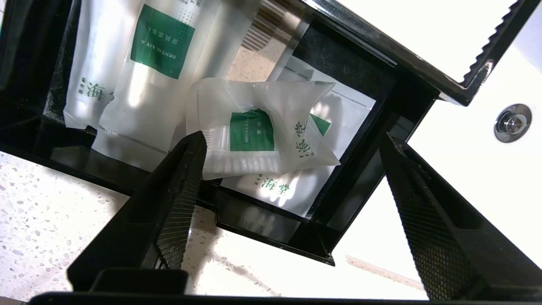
Question: Is the gap between the camera and the spot at pixel <87, 254> smaller than 10 cm?
Answer: yes

Question: Is the gap between the camera and the spot at pixel <114, 229> smaller than 4.2 cm?
Answer: no

Question: Is the gap between the camera and the spot at pixel <230, 151> smaller than 30 cm?
Answer: yes

Question: Is the gap between the camera and the spot at pixel <354, 233> smaller than 50 cm?
Answer: yes

